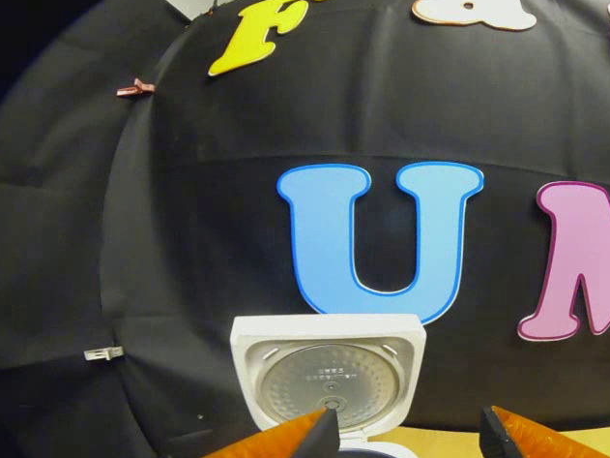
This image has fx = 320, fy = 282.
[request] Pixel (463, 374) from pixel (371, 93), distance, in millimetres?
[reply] 605
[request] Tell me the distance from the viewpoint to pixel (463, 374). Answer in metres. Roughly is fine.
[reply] 0.46
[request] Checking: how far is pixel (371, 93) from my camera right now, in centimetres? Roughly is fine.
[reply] 48
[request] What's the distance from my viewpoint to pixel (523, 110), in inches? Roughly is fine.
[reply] 15
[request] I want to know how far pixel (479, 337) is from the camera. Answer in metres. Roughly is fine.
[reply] 0.43
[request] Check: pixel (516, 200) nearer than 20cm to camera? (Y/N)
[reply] N.
